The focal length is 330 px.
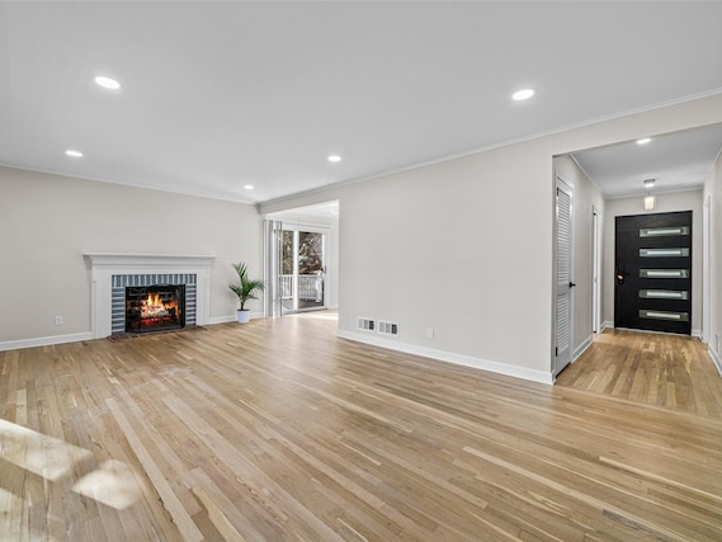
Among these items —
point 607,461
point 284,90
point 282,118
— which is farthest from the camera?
point 282,118

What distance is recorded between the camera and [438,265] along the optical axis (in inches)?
169

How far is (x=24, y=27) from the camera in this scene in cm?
184

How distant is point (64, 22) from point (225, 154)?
7.31 ft

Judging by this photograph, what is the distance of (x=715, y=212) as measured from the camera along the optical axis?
14.6 feet

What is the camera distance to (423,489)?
180 centimetres

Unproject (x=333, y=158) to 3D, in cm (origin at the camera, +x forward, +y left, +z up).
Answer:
(418, 36, 142)

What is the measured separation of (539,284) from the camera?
11.5 feet

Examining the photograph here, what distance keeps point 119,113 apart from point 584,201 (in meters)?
5.59

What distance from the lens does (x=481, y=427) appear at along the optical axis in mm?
2506

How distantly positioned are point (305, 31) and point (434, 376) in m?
3.23

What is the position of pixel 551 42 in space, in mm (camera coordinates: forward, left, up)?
(2052, -1137, 1370)

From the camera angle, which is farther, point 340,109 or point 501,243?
point 501,243

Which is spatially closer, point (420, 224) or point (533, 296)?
point (533, 296)

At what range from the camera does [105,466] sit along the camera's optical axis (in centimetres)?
190

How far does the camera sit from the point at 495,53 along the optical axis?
2.15 meters

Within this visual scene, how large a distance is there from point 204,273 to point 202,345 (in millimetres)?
2030

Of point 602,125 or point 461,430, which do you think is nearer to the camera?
point 461,430

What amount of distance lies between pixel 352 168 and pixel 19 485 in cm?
423

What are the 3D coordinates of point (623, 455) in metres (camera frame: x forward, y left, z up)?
(2.18, -1.65, -1.16)

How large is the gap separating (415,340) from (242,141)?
3225mm

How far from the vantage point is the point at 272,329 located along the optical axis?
6114 millimetres

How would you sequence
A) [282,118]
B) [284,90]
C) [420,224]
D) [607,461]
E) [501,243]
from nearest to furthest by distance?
[607,461]
[284,90]
[282,118]
[501,243]
[420,224]
